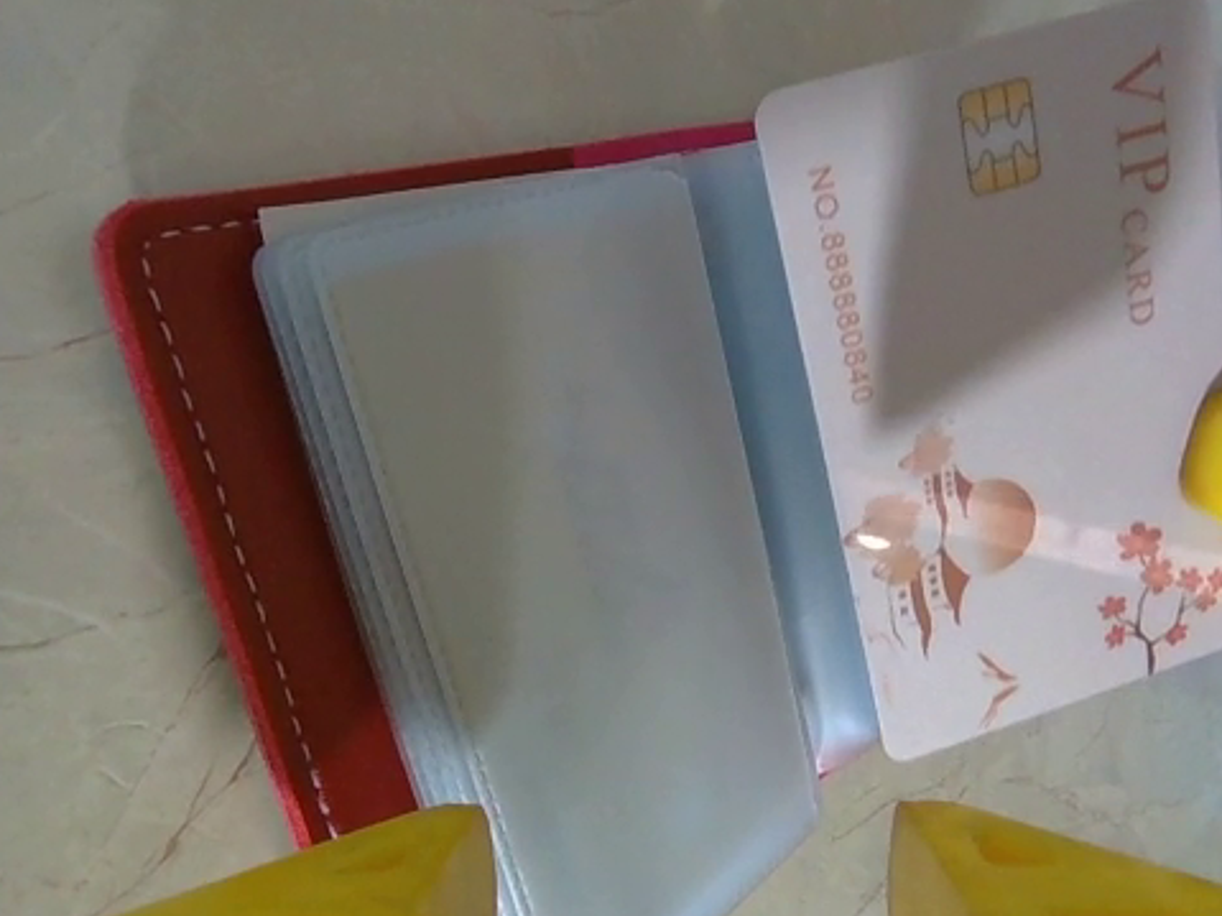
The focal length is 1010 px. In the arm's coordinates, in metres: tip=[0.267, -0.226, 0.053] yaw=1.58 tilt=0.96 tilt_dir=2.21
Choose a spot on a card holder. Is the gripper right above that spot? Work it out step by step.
Card holder: pixel (187, 452)
Spot straight below the gripper: (529, 812)
Offset right in the image ≈ -0.034 m
Offset up in the image ≈ 0.037 m
Image right, in the arm's axes = (cos(yaw), sin(yaw)) = (cos(1.58), sin(1.58)) = (-0.009, 1.000)
Image up, in the arm's axes = (-sin(yaw), cos(yaw)) = (-1.000, -0.009)
Move = offset right × image right + offset up × image up = -0.034 × (-0.009, 1.000) + 0.037 × (-1.000, -0.009) = (-0.037, -0.034) m
New position = tip + move = (0.267, -0.226) + (-0.037, -0.034) = (0.230, -0.260) m
Distance to move = √((-0.037)² + (-0.034)²) = 0.050 m
Lined up (within 0.02 m)? 0.050 ≥ 0.02, so no
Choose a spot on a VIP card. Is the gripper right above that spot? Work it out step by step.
VIP card: pixel (1003, 348)
Spot straight below the gripper: (529, 812)
Offset right in the image ≈ 0.042 m
Offset up in the image ≈ 0.052 m
Image right, in the arm's axes = (cos(yaw), sin(yaw)) = (cos(1.58), sin(1.58)) = (-0.009, 1.000)
Image up, in the arm's axes = (-sin(yaw), cos(yaw)) = (-1.000, -0.009)
Move = offset right × image right + offset up × image up = 0.042 × (-0.009, 1.000) + 0.052 × (-1.000, -0.009) = (-0.052, 0.042) m
New position = tip + move = (0.267, -0.226) + (-0.052, 0.042) = (0.215, -0.184) m
Distance to move = √((-0.052)² + 0.042²) = 0.067 m
Lined up (within 0.02 m)? 0.067 ≥ 0.02, so no
